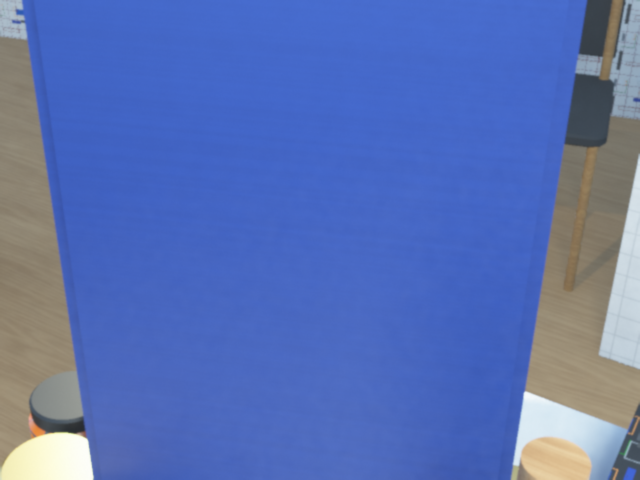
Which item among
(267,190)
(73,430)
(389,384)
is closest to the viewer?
(267,190)

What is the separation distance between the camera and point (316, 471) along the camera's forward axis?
2.006ft

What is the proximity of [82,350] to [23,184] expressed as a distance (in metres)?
2.668

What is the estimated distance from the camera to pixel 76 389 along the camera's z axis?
750mm

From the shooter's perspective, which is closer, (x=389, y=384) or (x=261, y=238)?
(x=261, y=238)

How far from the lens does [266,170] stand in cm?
50.7

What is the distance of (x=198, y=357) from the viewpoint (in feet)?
1.904

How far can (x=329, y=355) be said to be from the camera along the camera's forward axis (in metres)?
0.562

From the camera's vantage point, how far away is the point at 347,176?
500mm

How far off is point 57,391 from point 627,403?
179.9 cm

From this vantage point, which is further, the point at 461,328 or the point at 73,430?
the point at 73,430

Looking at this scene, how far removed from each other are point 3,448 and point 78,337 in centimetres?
167.2

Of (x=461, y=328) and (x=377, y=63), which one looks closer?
(x=377, y=63)

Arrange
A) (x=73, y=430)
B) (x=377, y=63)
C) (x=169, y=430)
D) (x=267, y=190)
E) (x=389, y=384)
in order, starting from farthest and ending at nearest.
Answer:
1. (x=73, y=430)
2. (x=169, y=430)
3. (x=389, y=384)
4. (x=267, y=190)
5. (x=377, y=63)

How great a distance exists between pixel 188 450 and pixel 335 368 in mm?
122

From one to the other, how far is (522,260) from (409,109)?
10.1 centimetres

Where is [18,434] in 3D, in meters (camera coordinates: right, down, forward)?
(-0.660, 0.426, 2.165)

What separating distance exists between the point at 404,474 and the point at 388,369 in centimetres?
8.0

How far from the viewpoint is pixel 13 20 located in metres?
4.200

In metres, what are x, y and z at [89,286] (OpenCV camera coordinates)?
(-0.132, 0.027, 0.567)

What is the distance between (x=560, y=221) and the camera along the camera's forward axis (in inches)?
117.32

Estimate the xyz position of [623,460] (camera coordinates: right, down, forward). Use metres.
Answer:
(0.220, 0.160, 0.718)

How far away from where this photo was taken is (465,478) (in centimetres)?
59.3
